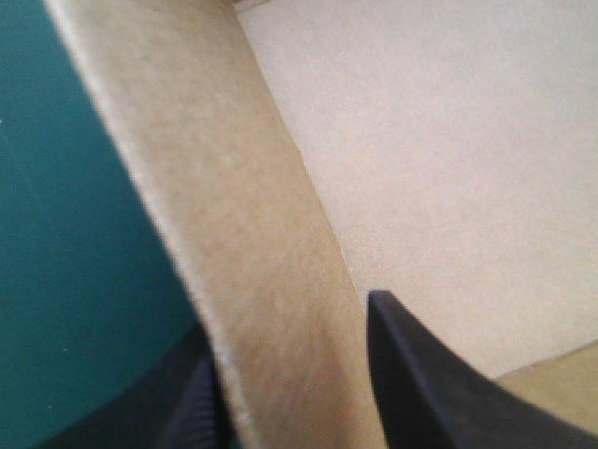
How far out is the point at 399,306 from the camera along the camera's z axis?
0.108m

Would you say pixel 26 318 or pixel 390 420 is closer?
pixel 390 420

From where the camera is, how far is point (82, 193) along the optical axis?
0.188 meters

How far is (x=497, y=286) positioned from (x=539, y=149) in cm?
5.7

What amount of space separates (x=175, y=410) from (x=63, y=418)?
15.6cm

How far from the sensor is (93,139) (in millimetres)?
186

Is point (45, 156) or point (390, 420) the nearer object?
point (390, 420)

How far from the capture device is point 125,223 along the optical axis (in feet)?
0.626

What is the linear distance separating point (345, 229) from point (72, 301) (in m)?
0.110

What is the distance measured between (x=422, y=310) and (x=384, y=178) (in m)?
0.056

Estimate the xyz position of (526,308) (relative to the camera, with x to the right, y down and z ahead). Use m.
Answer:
(0.093, 0.034, 0.203)

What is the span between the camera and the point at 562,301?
0.203m

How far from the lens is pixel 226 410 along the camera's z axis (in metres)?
0.098

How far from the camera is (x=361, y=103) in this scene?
18.8cm

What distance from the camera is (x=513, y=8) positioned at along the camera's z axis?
0.611 ft

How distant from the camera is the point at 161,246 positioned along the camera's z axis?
0.634 ft

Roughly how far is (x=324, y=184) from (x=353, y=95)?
0.119ft

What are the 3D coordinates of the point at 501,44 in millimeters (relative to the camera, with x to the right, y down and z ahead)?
(79, -70, 188)

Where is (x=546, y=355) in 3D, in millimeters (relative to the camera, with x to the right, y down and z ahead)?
(102, 54, 206)

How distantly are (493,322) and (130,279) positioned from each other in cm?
14.7
